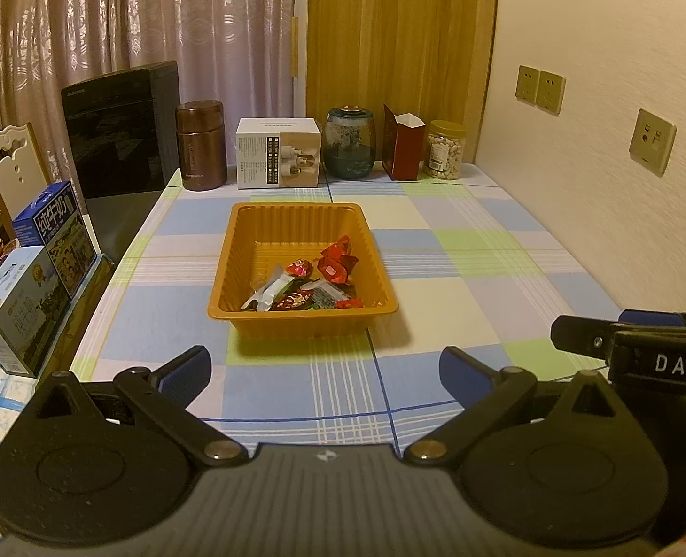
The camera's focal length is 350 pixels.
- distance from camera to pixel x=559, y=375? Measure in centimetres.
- 38.8 cm
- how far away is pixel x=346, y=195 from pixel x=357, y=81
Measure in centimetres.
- 31.4 cm
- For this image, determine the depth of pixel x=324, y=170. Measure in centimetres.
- 86.4 cm
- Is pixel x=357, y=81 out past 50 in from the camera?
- No
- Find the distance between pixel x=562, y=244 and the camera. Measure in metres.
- 0.655 m
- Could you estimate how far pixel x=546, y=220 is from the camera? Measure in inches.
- 27.6 in
